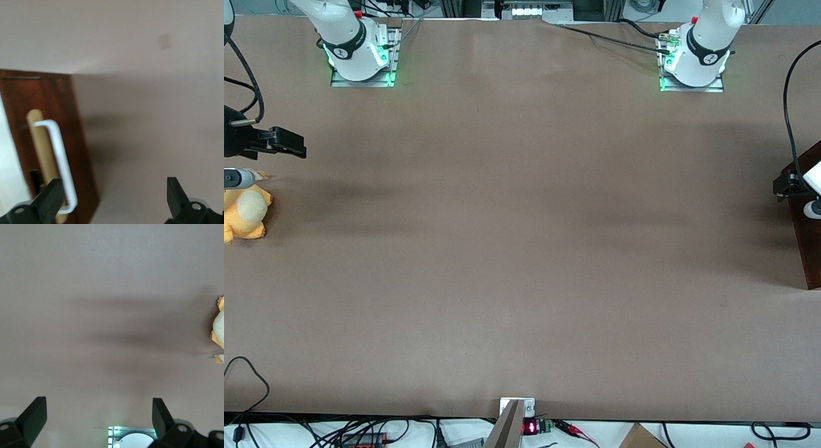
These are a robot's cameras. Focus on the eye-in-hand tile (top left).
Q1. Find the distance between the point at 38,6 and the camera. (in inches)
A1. Roughly 17.2 inches from the viewpoint.

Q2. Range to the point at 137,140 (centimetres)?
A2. 43.2 centimetres, roughly.

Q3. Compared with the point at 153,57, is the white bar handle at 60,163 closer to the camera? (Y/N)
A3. Y

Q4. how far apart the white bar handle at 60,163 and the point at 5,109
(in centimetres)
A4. Best guess: 11.8 centimetres.

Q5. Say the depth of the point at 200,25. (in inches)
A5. I'd say 13.8 inches.

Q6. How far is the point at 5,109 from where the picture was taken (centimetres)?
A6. I'd estimate 26.1 centimetres.

